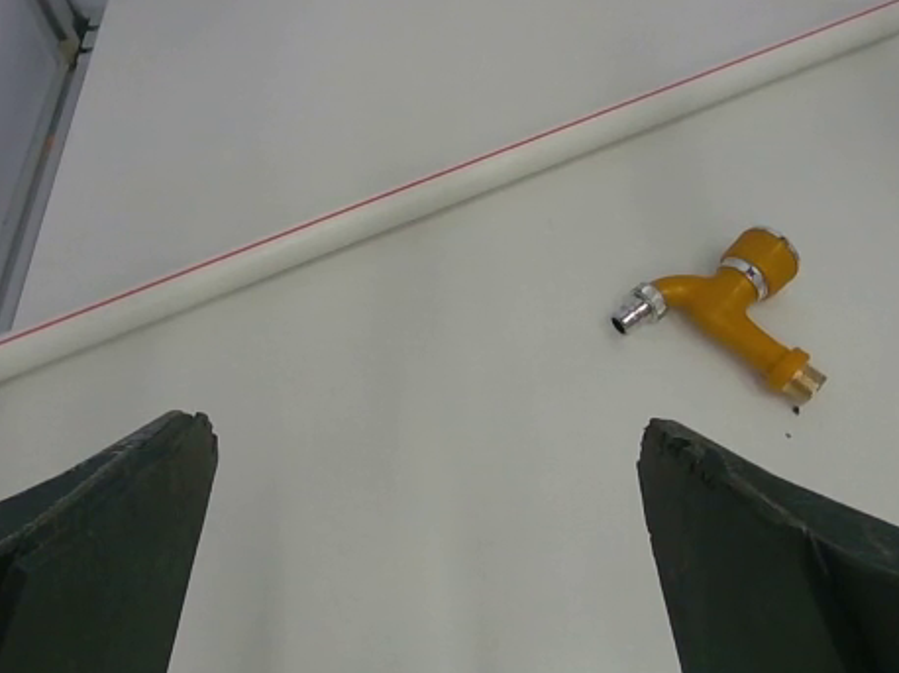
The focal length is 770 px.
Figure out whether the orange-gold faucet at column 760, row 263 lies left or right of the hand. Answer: right
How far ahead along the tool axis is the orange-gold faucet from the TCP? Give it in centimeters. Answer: 22.6
